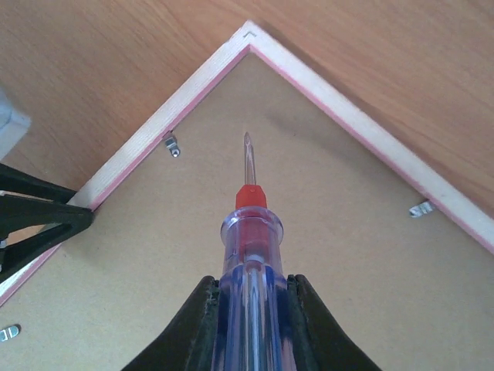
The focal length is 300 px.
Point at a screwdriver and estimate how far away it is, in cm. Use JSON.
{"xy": [252, 340], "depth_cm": 7.6}
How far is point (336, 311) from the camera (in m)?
0.221
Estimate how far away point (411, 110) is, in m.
0.239
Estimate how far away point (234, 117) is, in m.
0.247
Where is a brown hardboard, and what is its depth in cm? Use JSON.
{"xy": [405, 282], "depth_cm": 22.1}
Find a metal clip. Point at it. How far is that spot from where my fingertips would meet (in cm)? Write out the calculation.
Where the fingertips would meet: at (251, 287), depth ≈ 9.6 cm
Metal clip: at (170, 142), depth ≈ 24.3 cm
Forward = object depth − fingertip depth = 24.3 − 9.6 = 14.7 cm
Right of the fingertips ≈ -6.2 cm
Down from the fingertips ≈ -6.6 cm
Distance = √(forward² + right² + down²) = √(14.7² + (-6.2)² + (-6.6)²) = 17.3 cm
